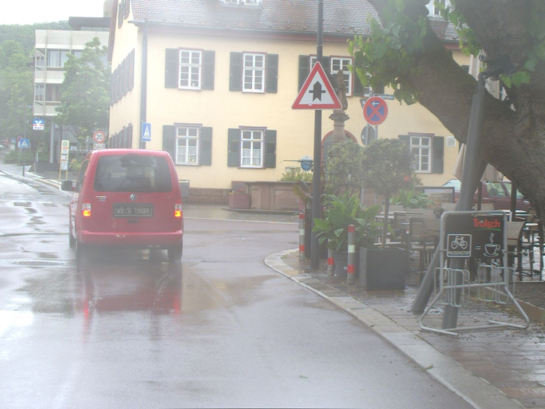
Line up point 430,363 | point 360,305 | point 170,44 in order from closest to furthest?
point 430,363 → point 360,305 → point 170,44

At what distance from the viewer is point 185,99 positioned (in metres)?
47.0

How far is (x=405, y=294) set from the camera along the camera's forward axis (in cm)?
1432

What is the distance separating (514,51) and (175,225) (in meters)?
8.25

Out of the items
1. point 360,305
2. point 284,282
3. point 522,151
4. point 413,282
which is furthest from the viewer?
point 284,282

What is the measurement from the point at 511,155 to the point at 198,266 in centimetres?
755

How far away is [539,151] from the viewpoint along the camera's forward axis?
1116cm

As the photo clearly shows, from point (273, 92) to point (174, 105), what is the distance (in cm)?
411

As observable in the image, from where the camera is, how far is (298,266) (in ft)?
59.4

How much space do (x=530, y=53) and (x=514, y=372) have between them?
119 inches

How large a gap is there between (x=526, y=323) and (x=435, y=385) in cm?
341

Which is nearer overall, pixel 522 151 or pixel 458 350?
pixel 458 350

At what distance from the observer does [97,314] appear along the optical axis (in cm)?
1820

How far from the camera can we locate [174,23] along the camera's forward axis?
46362mm

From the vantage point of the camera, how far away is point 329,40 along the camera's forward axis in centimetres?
4806

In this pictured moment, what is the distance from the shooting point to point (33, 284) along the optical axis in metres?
15.3

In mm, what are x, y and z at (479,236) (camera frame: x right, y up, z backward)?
(1950, -301, -11025)

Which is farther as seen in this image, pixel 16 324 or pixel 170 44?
pixel 170 44

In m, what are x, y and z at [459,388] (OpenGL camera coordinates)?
(1.34, -1.31, -8.38)

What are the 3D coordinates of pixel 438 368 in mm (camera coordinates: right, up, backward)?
(1321, -1294, -9295)

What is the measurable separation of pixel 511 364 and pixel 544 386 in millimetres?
1076

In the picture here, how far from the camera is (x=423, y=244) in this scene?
1743cm

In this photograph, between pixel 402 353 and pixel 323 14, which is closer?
pixel 402 353
